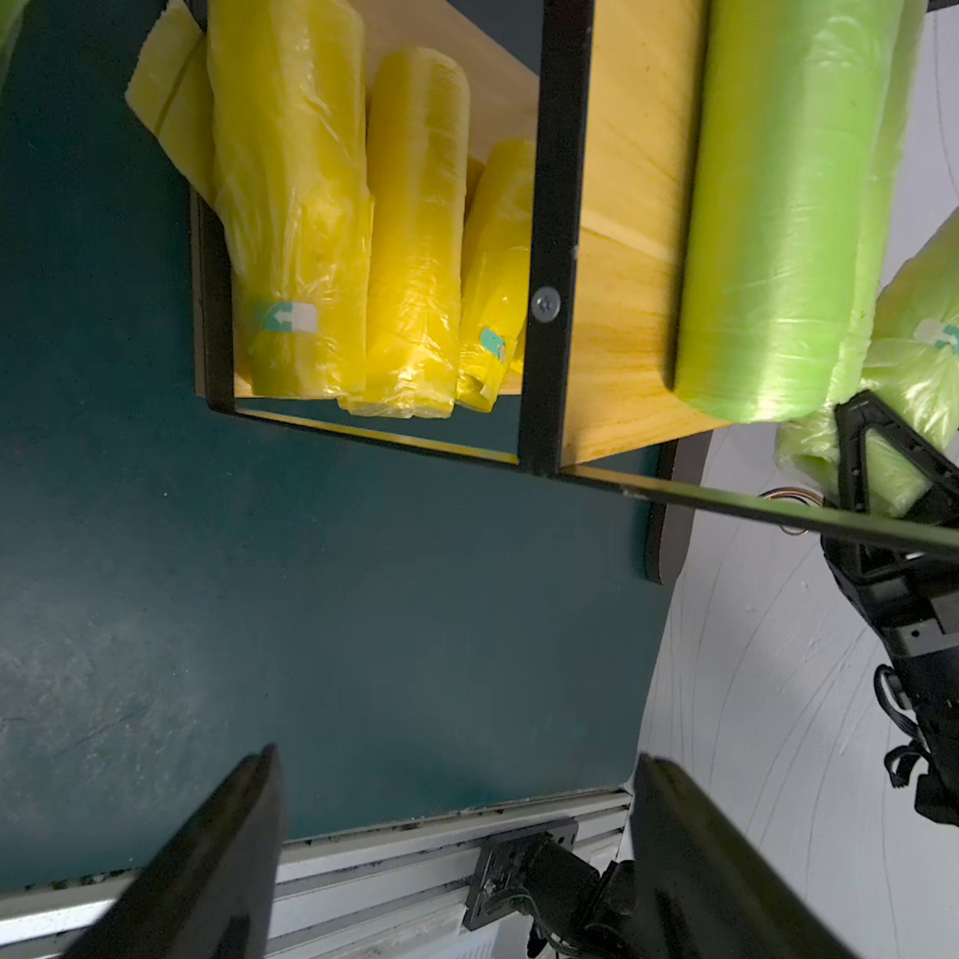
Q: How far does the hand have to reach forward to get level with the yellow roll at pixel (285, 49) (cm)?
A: Roughly 15cm
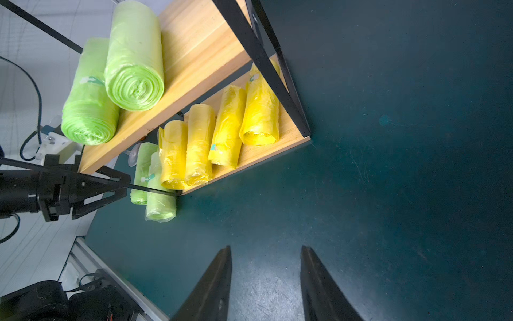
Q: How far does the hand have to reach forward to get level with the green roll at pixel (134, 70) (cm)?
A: Roughly 11cm
